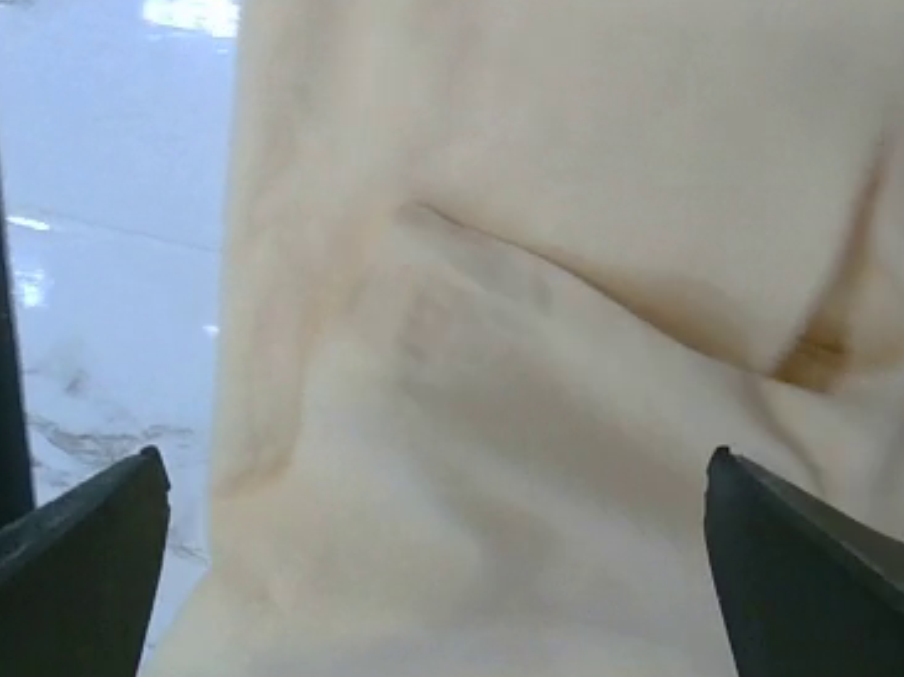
Along the gripper's pointing direction, would the cloth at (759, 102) lie beyond a 0.047 m advance? Yes or no?

yes

how far sideways is the cloth from the tool tip
[m]

0.062 m right

